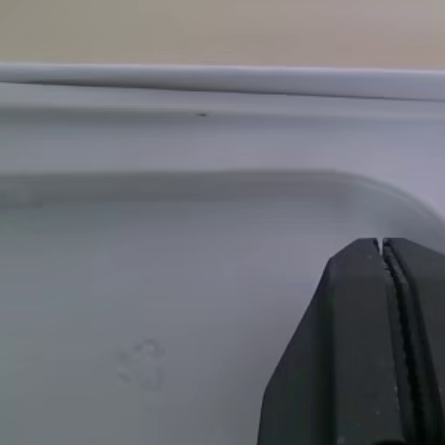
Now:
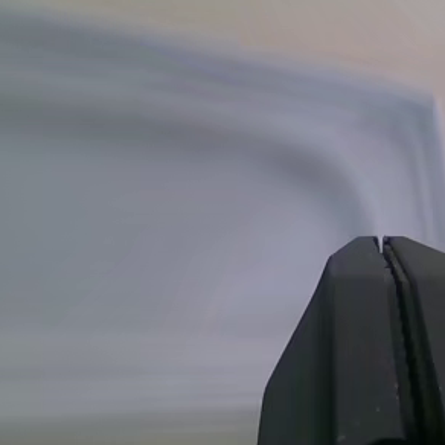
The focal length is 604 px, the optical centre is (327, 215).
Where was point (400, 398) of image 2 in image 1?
on the gripper
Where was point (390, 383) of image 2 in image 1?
on the gripper
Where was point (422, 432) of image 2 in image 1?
on the gripper
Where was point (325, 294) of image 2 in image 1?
on the gripper
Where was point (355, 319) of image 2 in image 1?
on the gripper
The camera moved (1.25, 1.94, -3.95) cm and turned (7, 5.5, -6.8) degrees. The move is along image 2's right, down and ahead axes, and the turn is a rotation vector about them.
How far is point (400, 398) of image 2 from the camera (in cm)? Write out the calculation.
In image 1: it moves with the camera, so can't triangulate
Estimated depth: about 6.1 cm
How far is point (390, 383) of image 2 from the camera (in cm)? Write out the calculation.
In image 1: it moves with the camera, so can't triangulate
Estimated depth: about 6.1 cm
